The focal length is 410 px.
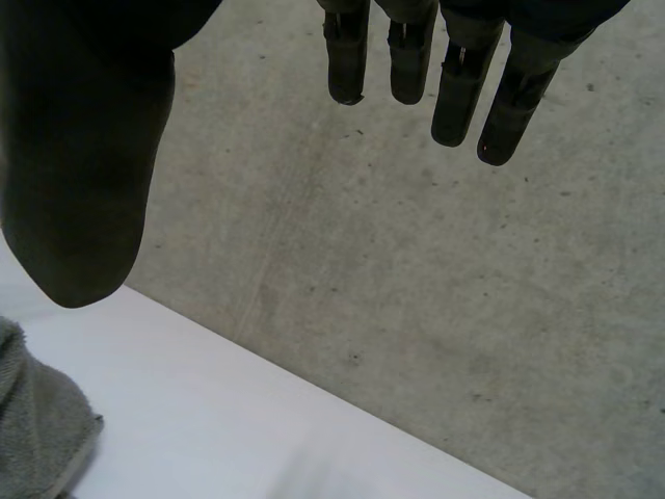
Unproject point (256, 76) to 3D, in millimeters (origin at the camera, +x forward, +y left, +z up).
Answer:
(706, 126, 294)

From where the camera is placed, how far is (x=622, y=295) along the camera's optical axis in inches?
23.02

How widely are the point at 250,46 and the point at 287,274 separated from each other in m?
0.40

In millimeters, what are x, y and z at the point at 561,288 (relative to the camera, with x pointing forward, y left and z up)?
(605, -346, -63)

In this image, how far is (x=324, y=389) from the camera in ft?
2.32

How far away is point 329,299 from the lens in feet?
2.29

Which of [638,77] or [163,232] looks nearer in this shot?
[638,77]

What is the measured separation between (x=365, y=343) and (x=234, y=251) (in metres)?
0.28

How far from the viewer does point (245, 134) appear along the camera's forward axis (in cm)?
71.8

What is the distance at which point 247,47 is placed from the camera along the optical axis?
70.7cm

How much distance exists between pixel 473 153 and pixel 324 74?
0.27 metres

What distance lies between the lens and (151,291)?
0.79m

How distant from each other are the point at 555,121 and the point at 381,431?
0.54m

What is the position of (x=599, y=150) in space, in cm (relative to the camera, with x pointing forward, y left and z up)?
(58.0, -38.6, 13.7)

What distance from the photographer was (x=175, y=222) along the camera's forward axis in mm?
766

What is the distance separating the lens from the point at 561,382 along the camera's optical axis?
0.61 metres

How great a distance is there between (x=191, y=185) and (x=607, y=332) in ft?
2.36

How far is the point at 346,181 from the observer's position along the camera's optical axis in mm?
677

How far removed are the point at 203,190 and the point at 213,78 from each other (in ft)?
0.66
